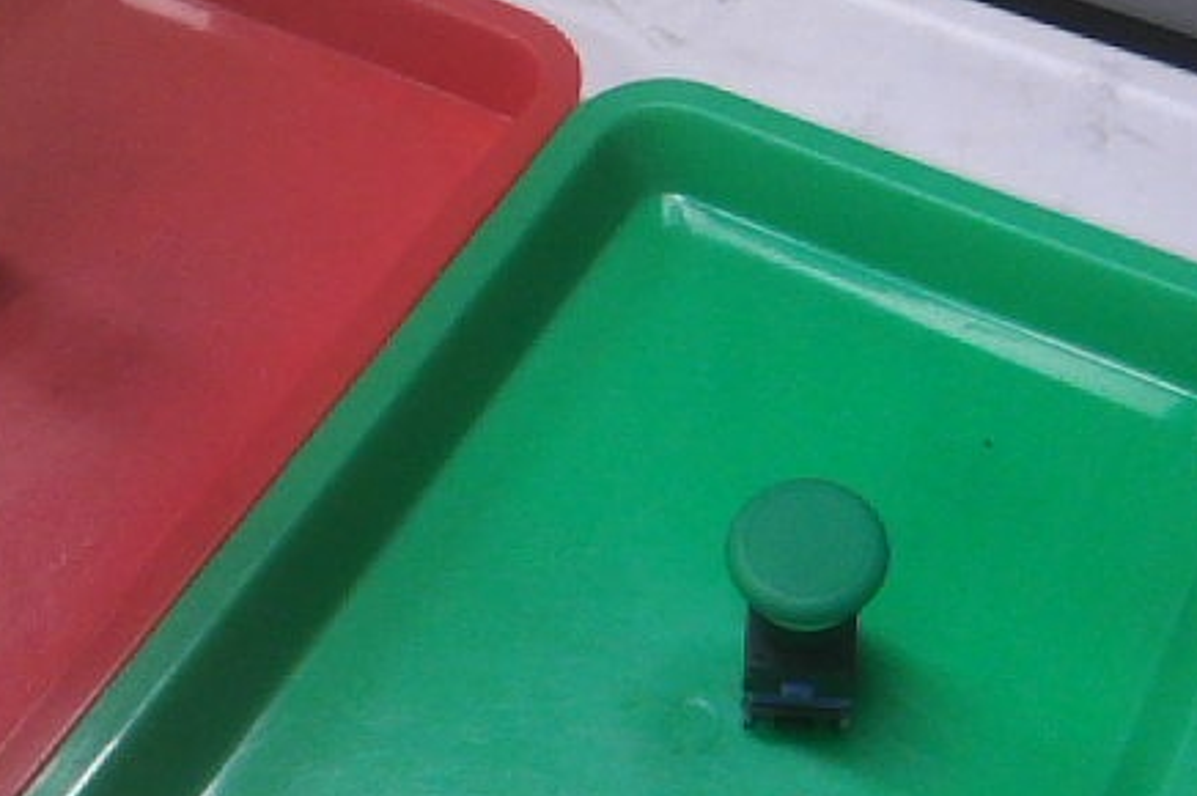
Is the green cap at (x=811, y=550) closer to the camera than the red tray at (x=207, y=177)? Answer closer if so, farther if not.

Closer.

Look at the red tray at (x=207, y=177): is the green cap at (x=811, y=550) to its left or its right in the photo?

Right.

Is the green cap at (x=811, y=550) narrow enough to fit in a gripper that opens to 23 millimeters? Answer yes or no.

No.

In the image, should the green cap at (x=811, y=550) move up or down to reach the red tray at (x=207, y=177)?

Up.

